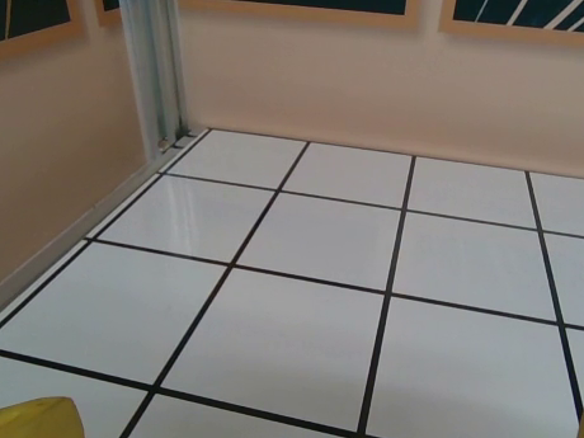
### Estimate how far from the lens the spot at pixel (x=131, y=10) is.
47.2 cm

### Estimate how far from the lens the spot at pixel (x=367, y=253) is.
33.2 cm

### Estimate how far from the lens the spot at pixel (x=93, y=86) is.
44.7 cm

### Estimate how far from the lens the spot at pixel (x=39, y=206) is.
38.8 cm

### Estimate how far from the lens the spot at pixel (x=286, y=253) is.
33.2 cm

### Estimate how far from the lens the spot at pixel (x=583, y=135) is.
44.0 cm

